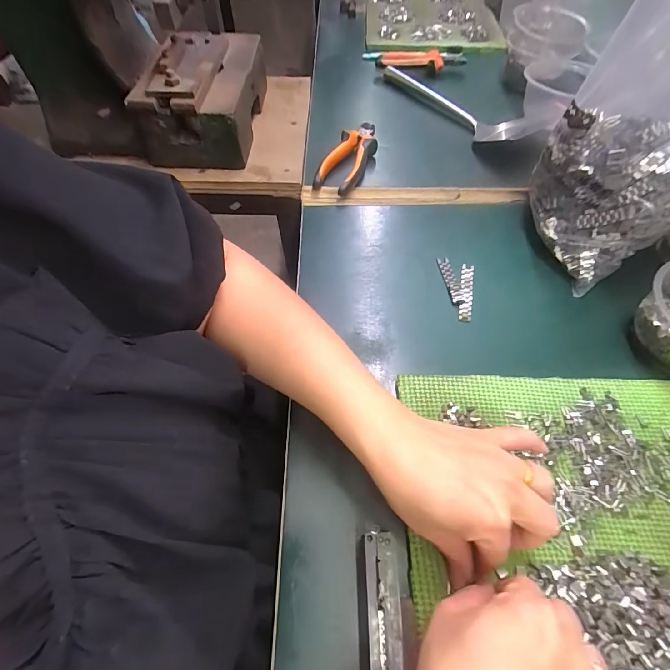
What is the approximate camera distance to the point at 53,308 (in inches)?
6.75

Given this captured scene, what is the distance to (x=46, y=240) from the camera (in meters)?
0.176

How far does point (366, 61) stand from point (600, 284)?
2.014 feet

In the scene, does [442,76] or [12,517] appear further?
[442,76]

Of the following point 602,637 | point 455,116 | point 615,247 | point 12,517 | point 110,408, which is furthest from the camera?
point 455,116

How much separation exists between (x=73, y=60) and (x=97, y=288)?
0.476m

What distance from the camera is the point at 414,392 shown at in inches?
13.04

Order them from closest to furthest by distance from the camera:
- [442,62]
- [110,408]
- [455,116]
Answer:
[110,408] < [455,116] < [442,62]

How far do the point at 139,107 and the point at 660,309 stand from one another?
0.645m

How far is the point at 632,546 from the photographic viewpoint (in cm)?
26.9

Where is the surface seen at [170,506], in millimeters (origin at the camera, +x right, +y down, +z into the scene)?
(-82, 85, 182)

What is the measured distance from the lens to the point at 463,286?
1.308 ft

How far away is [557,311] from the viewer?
0.403m

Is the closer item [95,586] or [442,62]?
[95,586]

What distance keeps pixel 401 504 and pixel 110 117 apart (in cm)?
62.7

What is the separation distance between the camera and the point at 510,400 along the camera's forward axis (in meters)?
0.324

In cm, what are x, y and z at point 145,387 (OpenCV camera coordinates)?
(-9.9, 2.7, 19.1)

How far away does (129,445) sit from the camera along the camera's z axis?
18.1 centimetres

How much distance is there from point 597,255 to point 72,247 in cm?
46.0

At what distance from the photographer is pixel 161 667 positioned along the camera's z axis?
0.148 meters

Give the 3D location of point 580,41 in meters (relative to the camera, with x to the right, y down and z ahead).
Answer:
(0.386, -0.461, 0.573)

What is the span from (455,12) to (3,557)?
109.3 cm

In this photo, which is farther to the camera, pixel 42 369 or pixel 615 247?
pixel 615 247
